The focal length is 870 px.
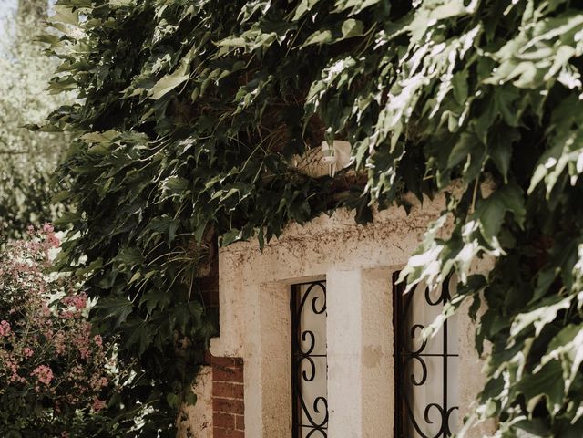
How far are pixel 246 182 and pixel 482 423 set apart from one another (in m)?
1.83

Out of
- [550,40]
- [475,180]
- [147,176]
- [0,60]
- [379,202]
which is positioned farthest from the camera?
[0,60]

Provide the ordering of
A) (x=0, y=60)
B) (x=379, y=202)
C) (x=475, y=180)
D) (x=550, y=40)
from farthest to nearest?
(x=0, y=60) → (x=379, y=202) → (x=475, y=180) → (x=550, y=40)

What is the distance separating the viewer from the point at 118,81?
18.5 ft

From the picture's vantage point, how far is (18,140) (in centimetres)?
1596

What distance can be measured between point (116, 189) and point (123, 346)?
1057 millimetres

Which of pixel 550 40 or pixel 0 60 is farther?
pixel 0 60

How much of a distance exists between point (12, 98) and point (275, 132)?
12315mm

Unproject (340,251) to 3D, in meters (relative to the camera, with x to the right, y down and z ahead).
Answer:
(0.25, 0.17, 4.52)

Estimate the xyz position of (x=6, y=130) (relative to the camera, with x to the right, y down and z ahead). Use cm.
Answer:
(-521, -161, 1589)

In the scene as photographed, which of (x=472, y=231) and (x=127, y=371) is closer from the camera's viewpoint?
(x=472, y=231)

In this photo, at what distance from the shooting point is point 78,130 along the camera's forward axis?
6.09m

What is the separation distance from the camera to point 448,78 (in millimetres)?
2953

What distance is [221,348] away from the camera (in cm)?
529

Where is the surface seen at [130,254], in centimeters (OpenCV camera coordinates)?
(-98, 21, 529)

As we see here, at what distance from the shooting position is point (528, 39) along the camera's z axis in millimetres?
2688

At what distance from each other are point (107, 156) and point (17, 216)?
1102 centimetres

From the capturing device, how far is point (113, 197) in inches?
222

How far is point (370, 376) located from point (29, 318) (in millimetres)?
2517

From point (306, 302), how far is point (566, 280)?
2528mm

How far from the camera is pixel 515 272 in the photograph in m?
3.26

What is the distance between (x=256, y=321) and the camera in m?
5.12

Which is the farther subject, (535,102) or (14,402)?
(14,402)
